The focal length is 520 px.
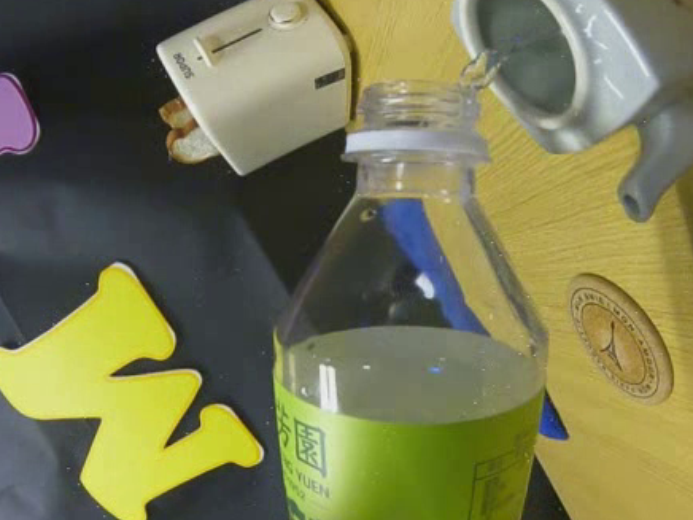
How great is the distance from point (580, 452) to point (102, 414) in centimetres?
63.7

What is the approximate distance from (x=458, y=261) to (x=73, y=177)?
61.0 centimetres

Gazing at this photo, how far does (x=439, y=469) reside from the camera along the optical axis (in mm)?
82

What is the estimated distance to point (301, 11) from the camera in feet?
1.234

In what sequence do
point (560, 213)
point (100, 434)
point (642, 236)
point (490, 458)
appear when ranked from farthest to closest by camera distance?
point (100, 434) → point (560, 213) → point (642, 236) → point (490, 458)

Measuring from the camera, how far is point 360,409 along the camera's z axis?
0.084 meters

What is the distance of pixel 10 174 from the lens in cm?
55.5

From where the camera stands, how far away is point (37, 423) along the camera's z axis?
58.0cm

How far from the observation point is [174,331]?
0.582 meters

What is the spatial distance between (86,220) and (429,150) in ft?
1.910

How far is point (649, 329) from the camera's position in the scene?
297 mm

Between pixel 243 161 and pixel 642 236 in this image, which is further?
pixel 243 161

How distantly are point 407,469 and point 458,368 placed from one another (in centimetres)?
2.3

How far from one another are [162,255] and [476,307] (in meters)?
0.545

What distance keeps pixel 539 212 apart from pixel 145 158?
46.1 centimetres

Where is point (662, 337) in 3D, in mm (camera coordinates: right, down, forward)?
(211, 53, 285)

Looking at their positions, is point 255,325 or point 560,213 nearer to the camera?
point 560,213

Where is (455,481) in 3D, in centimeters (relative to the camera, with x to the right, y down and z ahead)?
(2.0, 4.6, 8.2)

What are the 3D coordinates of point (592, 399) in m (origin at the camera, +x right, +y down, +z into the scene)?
(0.251, 0.158, 0.450)

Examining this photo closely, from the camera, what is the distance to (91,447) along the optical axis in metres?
0.586

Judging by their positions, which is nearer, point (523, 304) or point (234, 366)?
point (523, 304)

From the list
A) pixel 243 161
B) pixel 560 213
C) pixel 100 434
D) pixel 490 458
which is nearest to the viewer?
pixel 490 458

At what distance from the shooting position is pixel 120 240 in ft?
1.881
